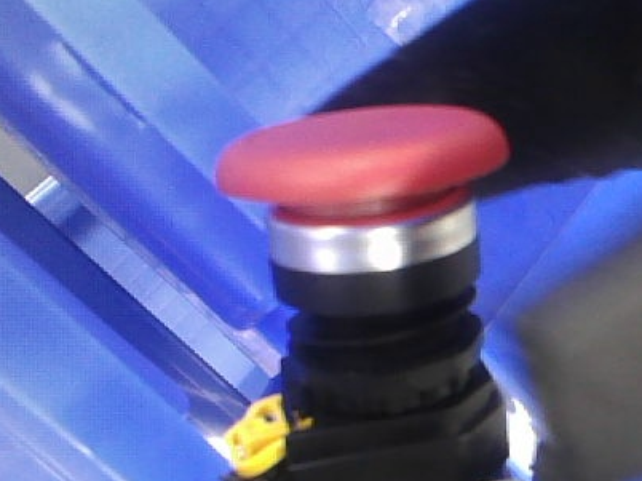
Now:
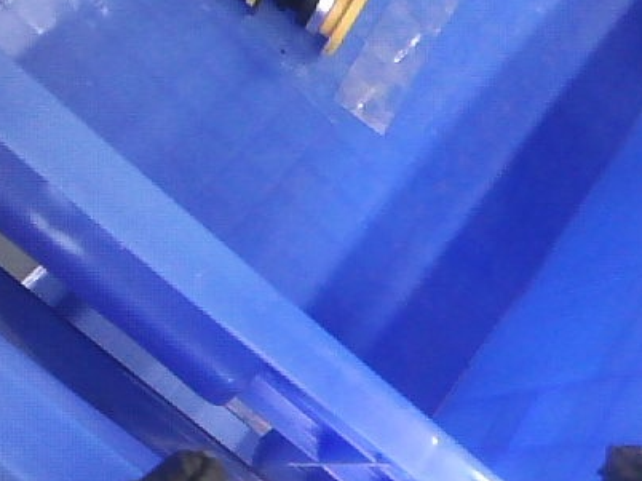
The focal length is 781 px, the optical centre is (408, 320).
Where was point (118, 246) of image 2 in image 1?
[137, 124]
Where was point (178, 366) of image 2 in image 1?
[198, 276]
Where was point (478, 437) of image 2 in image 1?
hidden
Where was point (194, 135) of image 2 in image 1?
[212, 41]
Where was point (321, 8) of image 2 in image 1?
out of view
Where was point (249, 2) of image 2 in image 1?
out of view
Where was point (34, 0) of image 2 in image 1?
out of view
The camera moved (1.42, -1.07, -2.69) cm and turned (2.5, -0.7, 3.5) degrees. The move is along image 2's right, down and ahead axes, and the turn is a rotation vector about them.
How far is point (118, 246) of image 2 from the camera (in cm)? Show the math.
Match in image 1: (137, 124)
Lens distortion: small
With the camera's turn undone = (137, 124) rotated by (-2.5, 0.7, -3.5) degrees = (140, 177)
Disparity in y = 177 − 246 = -69 px
Pixels from centre = 177 − 320 = -143 px
Depth = (focal length × move down − pixels from centre × move ahead) / disparity = (781 × (-1.07) − (-143) × (-2.69)) / (-69) = (-835.67 − 384.67) / (-69) = -1220.34 / (-69) = 17.7 cm
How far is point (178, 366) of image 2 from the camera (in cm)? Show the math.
Match in image 1: (198, 276)
Lens distortion: small
With the camera's turn undone = (198, 276) rotated by (-2.5, 0.7, -3.5) degrees = (207, 323)
Disparity in y = 323 − 366 = -43 px
Pixels from centre = 323 − 320 = 3 px
Depth = (focal length × move down − pixels from centre × move ahead) / disparity = (781 × (-1.07) − 3 × (-2.69)) / (-43) = (-835.67 − (-8.07)) / (-43) = -827.6 / (-43) = 19.2 cm
